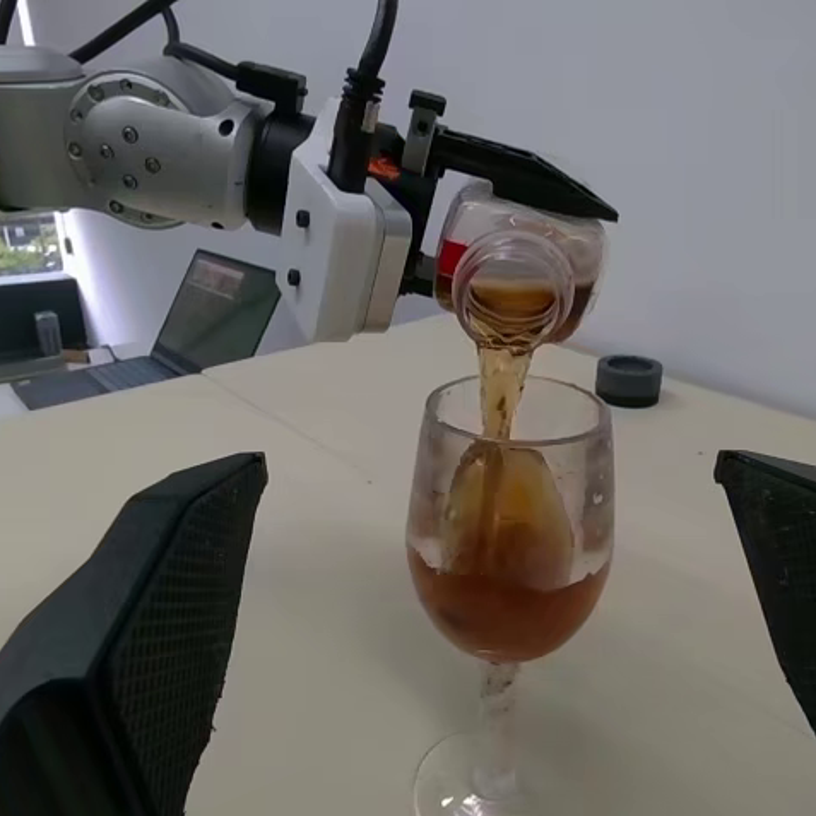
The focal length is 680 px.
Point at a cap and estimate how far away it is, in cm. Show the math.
Position in the image: (628, 380)
Edges: (597, 381), (661, 381)
Size in the image = 661 - 597 = 64 px
Real size ≈ 5.7 cm
Distance = focal length * real size / size in the image = 680 * 5.7 / 64 = 60.6 cm
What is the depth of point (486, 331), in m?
0.205
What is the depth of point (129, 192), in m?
0.248
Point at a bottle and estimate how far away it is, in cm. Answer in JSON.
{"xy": [519, 266], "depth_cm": 19.9}
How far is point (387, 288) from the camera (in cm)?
21.8
